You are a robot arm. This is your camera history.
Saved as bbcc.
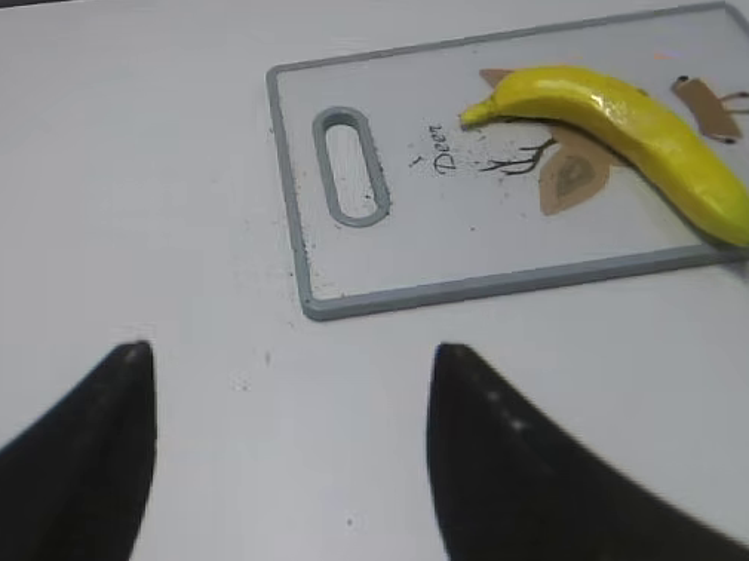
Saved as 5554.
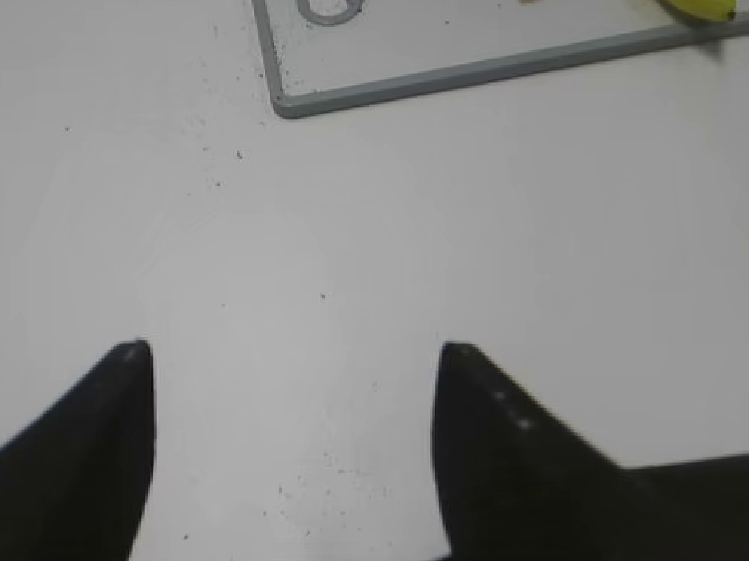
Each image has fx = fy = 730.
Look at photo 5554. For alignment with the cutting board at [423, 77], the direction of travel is right.
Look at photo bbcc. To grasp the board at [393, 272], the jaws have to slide right.
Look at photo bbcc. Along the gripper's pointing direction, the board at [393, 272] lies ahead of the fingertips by 11.7 in.
